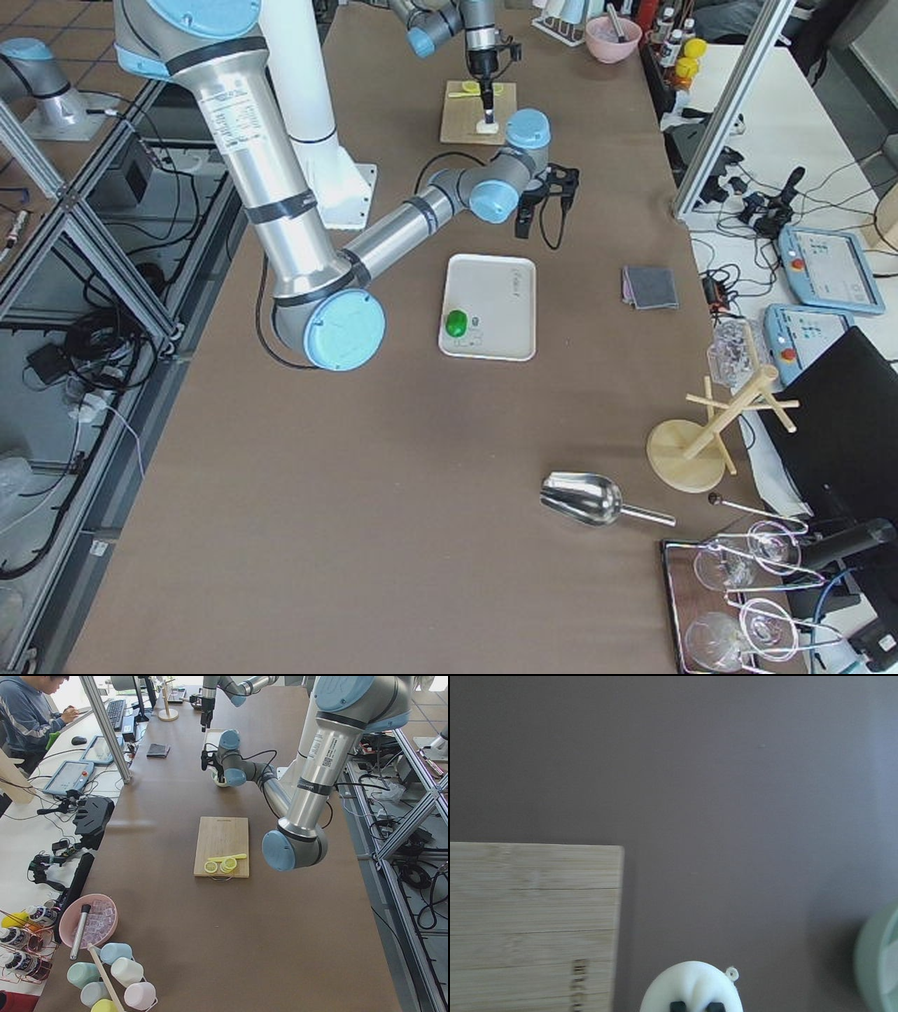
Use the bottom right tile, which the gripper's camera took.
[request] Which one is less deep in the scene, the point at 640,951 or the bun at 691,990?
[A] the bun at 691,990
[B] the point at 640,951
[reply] A
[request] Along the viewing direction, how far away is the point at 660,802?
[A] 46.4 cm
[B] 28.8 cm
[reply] B
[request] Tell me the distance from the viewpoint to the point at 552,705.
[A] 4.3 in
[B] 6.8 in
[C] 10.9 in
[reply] C
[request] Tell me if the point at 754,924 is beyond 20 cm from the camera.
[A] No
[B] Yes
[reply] B
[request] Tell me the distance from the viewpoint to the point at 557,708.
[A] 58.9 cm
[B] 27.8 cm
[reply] B
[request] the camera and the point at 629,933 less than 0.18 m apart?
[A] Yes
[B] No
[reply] B
